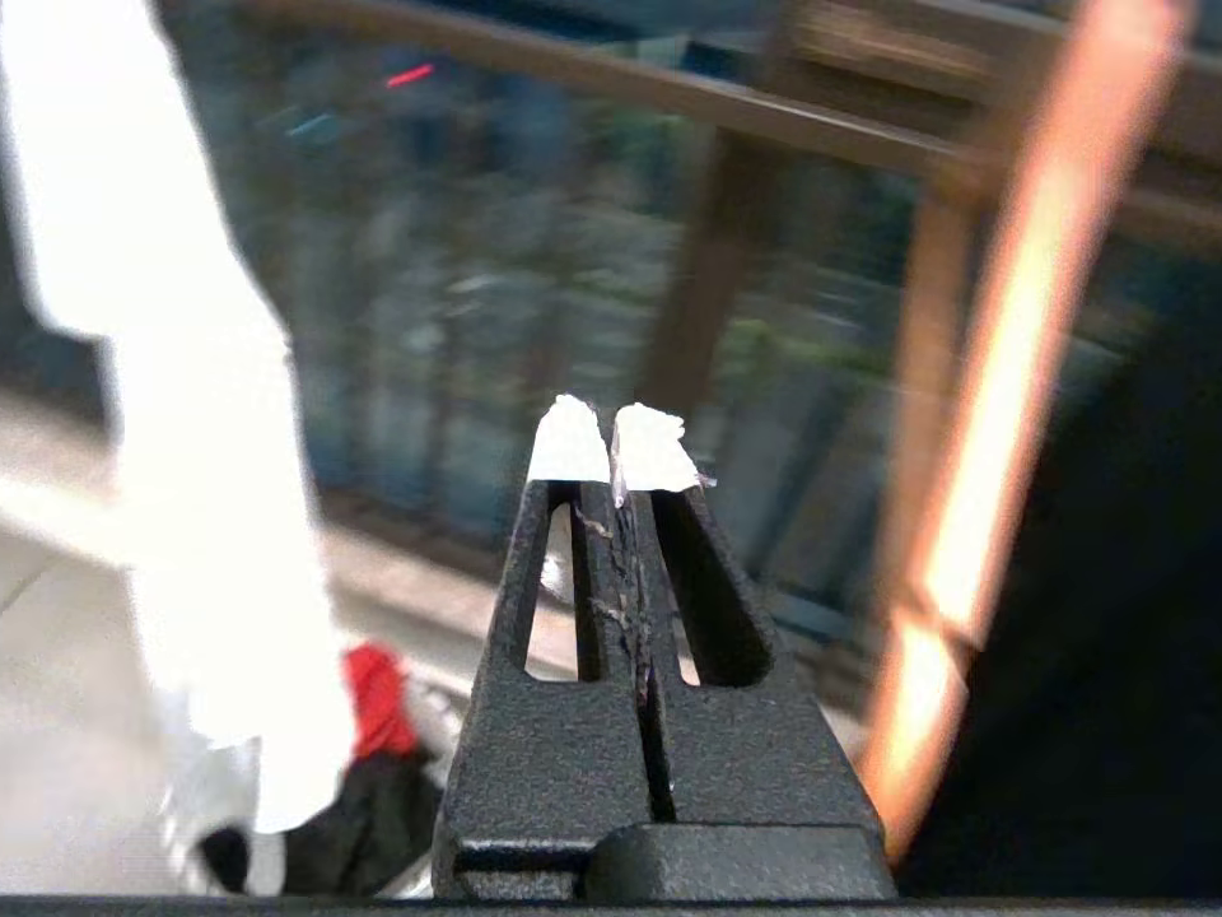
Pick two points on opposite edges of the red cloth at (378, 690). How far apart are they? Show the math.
Actual span ≈ 13.7 cm
Opposite edges: (374, 645), (385, 751)
Apparent span = √((385 − 374)² + (751 − 645)²) = 107 px
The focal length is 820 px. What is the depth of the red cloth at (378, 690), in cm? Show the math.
Distance = focal length × actual span ÷ apparent span = 820 × 13.7 ÷ 107 = 105.0 cm
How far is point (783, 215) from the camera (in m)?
0.830
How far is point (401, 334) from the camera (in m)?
1.104
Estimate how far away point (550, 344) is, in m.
1.026
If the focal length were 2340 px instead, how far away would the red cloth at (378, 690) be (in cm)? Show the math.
Distance = focal length × actual span ÷ apparent span = 2340 × 13.7 ÷ 107 = 299.6 cm
